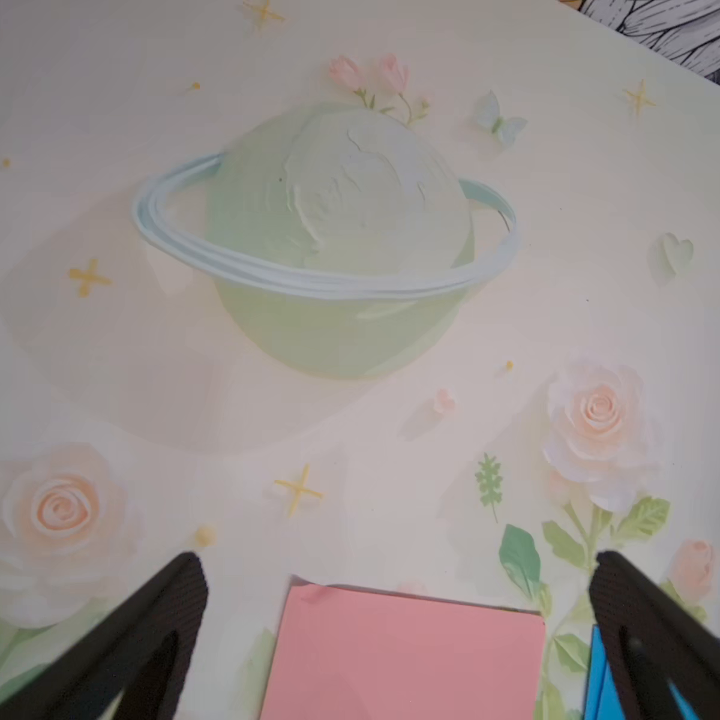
### How much should the claw move across and up or down to aim at the printed butterfly at 501,126, in inches?
3.0 to the right / 3.6 up

### Is the pink paper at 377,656 sitting left or right of the fingertips?
left

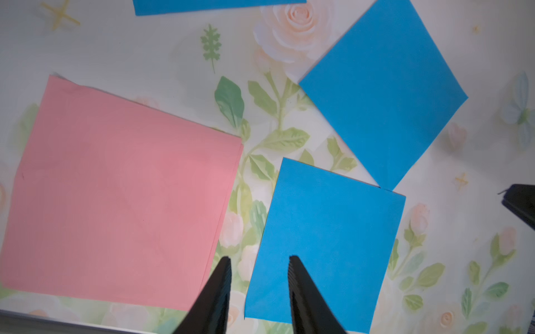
### Is the blue paper at 333,223 sitting left or right of the fingertips?
right

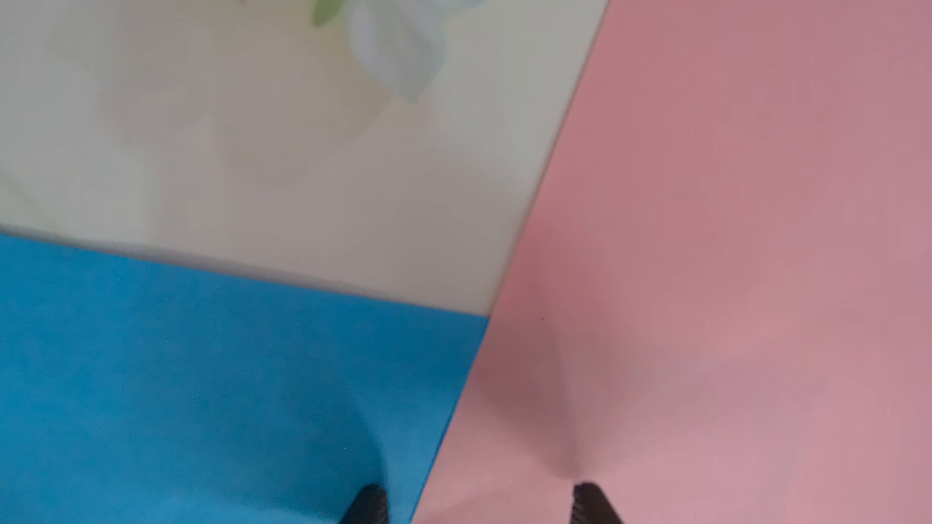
### Is the pink sheet at 860,316 sitting left or right of the fingertips?
right

